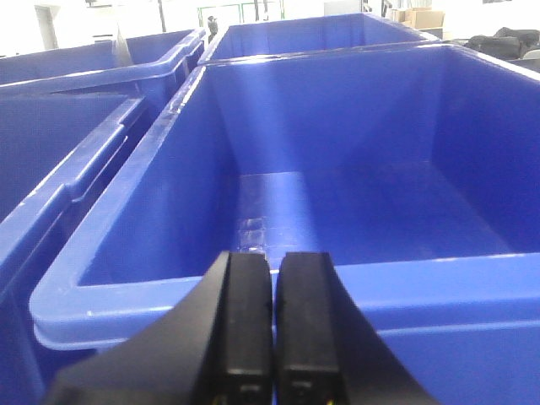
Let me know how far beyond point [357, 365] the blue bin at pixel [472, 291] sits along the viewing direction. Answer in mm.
81 mm
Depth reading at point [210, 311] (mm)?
85 mm
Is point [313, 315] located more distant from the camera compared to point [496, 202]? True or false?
false
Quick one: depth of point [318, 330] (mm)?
82 mm
